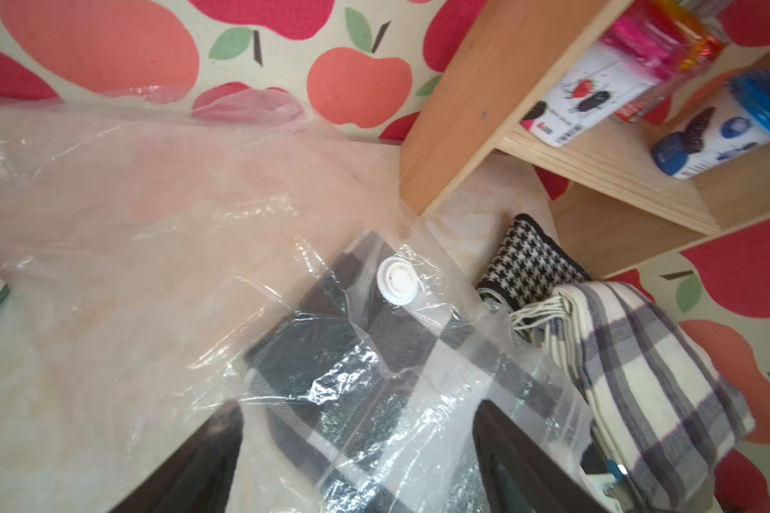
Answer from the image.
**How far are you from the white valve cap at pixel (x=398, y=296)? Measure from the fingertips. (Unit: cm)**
26.4 cm

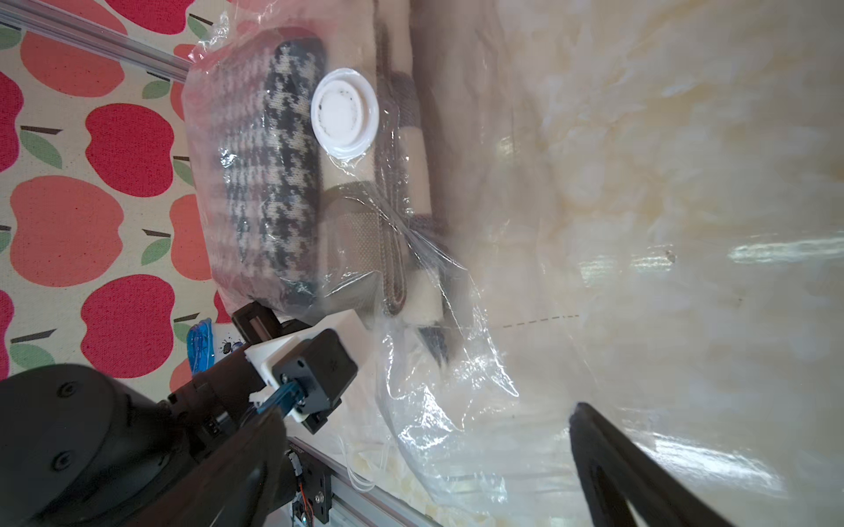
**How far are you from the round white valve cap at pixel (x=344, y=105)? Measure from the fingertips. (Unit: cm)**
18.0 cm

